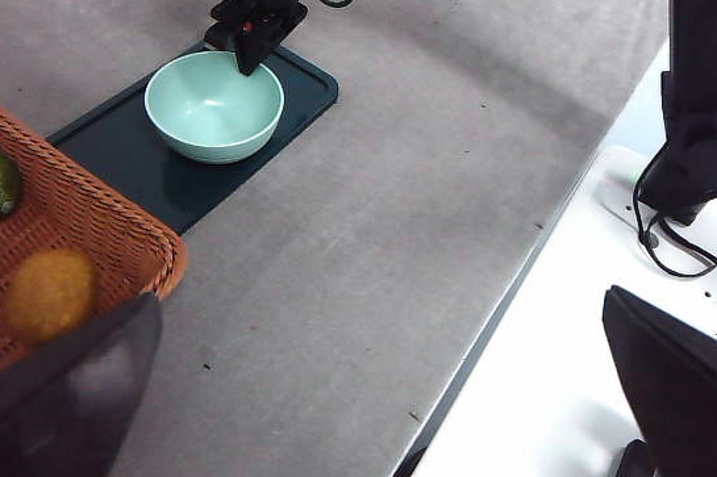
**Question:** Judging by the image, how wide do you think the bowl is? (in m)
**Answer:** approx. 0.13 m

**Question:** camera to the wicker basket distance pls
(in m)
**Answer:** approx. 0.46 m

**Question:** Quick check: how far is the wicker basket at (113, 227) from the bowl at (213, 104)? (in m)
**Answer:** approx. 0.18 m

